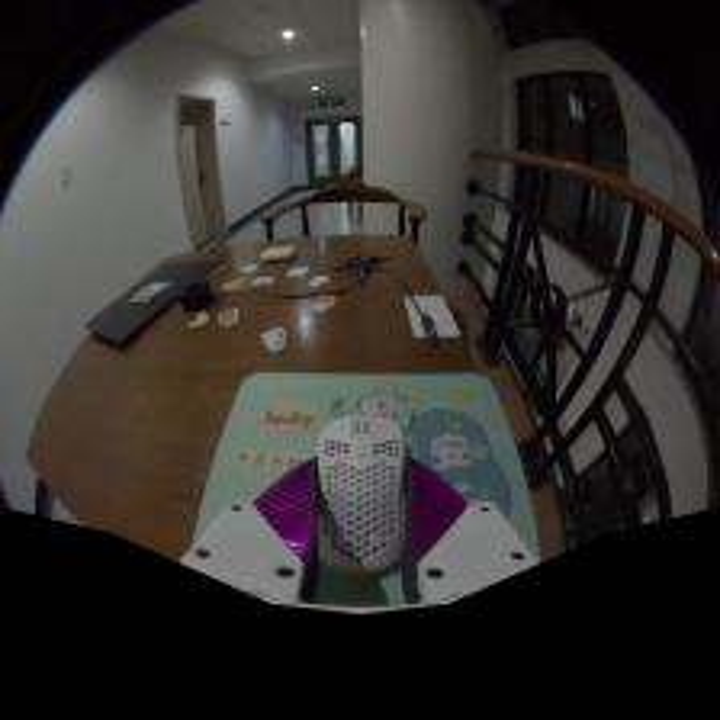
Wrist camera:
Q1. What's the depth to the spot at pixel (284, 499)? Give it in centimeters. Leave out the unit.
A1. 11.2

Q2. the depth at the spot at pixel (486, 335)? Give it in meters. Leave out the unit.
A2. 1.213

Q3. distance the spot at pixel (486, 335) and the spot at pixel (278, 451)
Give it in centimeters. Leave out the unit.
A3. 120.2

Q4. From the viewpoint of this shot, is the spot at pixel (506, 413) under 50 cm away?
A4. No.

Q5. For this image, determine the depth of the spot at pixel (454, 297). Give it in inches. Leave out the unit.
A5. 64.0

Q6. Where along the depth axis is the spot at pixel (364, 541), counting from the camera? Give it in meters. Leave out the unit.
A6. 0.129

